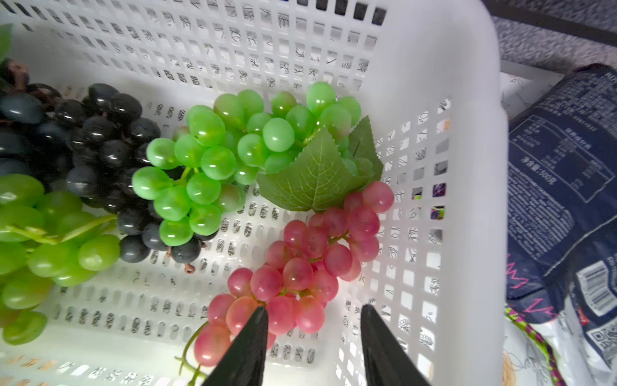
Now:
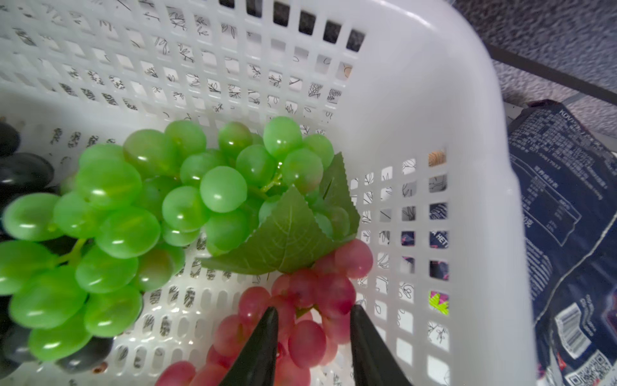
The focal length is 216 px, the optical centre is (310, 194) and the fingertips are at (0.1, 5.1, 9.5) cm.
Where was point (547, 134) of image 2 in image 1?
[586, 97]
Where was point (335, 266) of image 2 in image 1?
[362, 203]
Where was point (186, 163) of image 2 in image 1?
[251, 119]
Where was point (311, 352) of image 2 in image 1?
[341, 263]
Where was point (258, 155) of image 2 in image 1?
[302, 113]
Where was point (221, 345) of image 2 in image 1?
[271, 259]
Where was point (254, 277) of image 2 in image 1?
[296, 215]
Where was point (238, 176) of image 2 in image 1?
[288, 125]
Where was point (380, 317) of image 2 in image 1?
[392, 257]
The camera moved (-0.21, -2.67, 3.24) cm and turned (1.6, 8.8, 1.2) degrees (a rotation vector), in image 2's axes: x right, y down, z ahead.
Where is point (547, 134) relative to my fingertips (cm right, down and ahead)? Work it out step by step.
Same point in image 1: (586, 97)
Lens distortion: small
Corrected for the turn = (586, 97) rotated by (-1.6, -8.8, -1.2) degrees = (509, 114)
Parallax in x = 509 - 547 = -38 px
Pixels from centre = 509 - 310 = 199 px
Depth = (focal length * move right - pixels from centre * move ahead) / parallax = (216 * (-0.21) - 199 * 3.24) / (-38) = (-45.36 - 644.76) / (-38) = -690.12 / (-38) = 18.2 cm
Right of the camera ~ 20.0 cm
Down from the camera ~ -4.7 cm
Offset = (right, down, depth) - fingertips = (20.0, -4.7, 18.2) - (0.1, 5.1, 9.5) = (19.9, -9.8, 8.7) cm
Would closing now pinch that exact spot? no
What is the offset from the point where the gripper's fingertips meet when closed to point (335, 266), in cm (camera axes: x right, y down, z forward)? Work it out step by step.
Same point in image 1: (362, 203)
Lens distortion: small
Corrected for the turn = (362, 203) rotated by (-1.6, -8.8, -1.2) degrees = (328, 208)
Parallax in y = 208 - 266 = -58 px
Pixels from centre = 208 - 194 = 14 px
Depth = (focal length * move down - pixels from centre * move ahead) / parallax = (216 * (-2.67) - 14 * 3.24) / (-58) = (-576.72 - 45.36) / (-58) = -622.08 / (-58) = 10.7 cm
Right of the camera ~ 1.2 cm
Down from the camera ~ 3.3 cm
Offset = (right, down, depth) - fingertips = (1.2, 3.3, 10.7) - (0.1, 5.1, 9.5) = (1.1, -1.8, 1.2) cm
Would closing now pinch that exact spot? no
